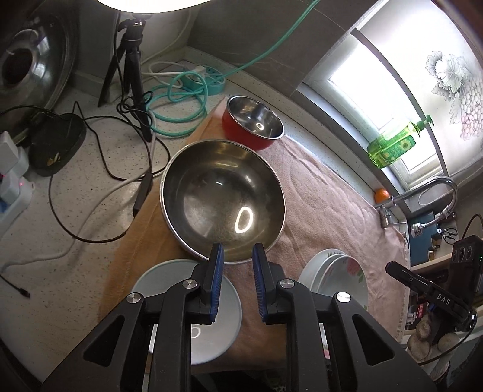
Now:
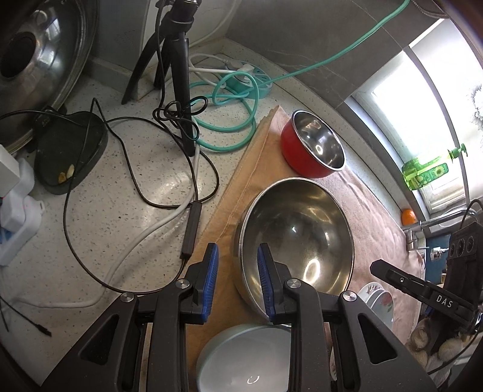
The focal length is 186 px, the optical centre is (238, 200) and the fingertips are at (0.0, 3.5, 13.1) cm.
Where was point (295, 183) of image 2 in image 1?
[217, 144]
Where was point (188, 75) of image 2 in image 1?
[141, 78]
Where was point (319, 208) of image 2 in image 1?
[246, 166]
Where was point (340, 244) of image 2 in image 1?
[272, 200]
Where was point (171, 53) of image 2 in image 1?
[128, 63]
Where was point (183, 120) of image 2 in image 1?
[138, 112]
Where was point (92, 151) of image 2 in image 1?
[73, 142]
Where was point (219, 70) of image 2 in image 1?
[172, 72]
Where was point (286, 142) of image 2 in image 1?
[225, 123]
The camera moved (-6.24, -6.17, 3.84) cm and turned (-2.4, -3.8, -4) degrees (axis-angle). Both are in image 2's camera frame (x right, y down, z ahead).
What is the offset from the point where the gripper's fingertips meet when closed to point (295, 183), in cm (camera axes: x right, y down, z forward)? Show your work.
In image 1: (217, 144)
Lens distortion: small
Corrected for the turn = (217, 144) rotated by (2.4, 3.8, 4) degrees = (233, 135)
Shift in x = 233 - 295 = -62 px
Pixels from centre = 233 - 238 = -5 px
Depth = (focal length * move right - pixels from centre * move ahead) / shift = (186 * (-6.24) - (-5) * 3.84) / (-62) = (-1160.64 - (-19.2)) / (-62) = -1141.44 / (-62) = 18.4 cm
Right of the camera ≈ 5.9 cm
Down from the camera ≈ -1.8 cm
Offset = (right, down, depth) - fingertips = (5.9, -1.8, 18.4) - (0.0, 3.5, 13.1) = (5.9, -5.3, 5.3) cm
If I closed now, would that point be between the fingertips? no
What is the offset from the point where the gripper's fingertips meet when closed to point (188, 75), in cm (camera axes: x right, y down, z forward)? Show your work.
In image 1: (141, 78)
Lens distortion: too large to triangulate
Depth ≈ 16.5 cm
Right of the camera ≈ -5.5 cm
Down from the camera ≈ -13.7 cm
Offset = (right, down, depth) - fingertips = (-5.5, -13.7, 16.5) - (0.0, 3.5, 13.1) = (-5.5, -17.2, 3.4) cm
If I closed now, would that point be between the fingertips? no
